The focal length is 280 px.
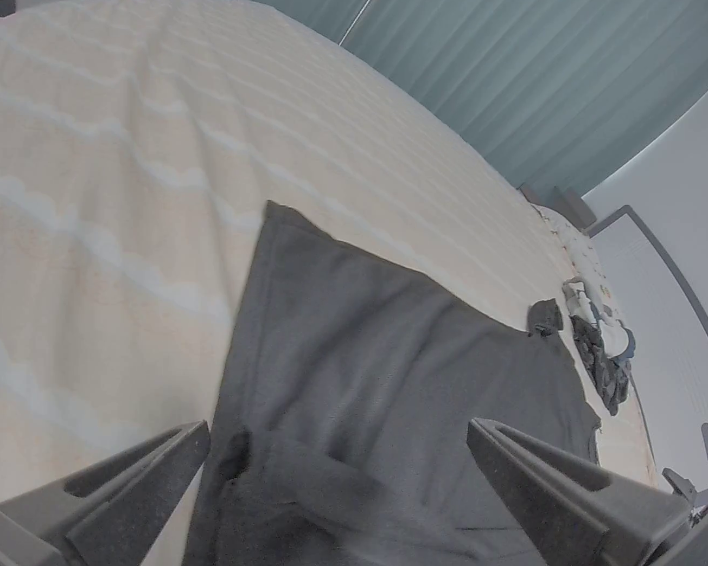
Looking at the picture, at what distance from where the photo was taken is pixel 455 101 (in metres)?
1.296

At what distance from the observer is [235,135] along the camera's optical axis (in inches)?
8.86

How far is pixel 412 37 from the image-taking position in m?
1.080

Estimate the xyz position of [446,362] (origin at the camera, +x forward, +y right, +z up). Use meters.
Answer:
(0.218, 0.075, -0.064)

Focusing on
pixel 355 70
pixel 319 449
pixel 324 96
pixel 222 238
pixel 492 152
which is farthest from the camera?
pixel 492 152

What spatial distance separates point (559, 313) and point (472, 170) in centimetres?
52.8

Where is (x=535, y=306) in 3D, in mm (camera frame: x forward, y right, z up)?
(429, 305, -38)

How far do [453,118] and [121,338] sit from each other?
169.2 cm

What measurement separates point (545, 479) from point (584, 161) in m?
2.155

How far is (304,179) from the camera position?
0.249m

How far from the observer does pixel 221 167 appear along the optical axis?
0.195m

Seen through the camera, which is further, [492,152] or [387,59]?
[492,152]

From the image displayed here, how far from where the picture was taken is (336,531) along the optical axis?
0.346 ft

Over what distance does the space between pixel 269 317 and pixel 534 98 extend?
1791 millimetres

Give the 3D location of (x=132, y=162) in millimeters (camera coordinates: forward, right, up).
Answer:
(145, -144, 80)

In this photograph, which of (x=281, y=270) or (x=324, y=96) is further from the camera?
(x=324, y=96)

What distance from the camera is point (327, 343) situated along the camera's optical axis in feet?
0.529

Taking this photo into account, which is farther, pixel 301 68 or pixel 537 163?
pixel 537 163

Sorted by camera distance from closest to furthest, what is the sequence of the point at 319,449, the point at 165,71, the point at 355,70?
the point at 319,449
the point at 165,71
the point at 355,70

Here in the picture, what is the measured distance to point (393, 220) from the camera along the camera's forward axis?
0.306 meters

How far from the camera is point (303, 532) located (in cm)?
9.7

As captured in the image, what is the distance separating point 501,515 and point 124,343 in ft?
0.917

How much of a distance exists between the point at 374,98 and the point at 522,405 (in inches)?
26.30
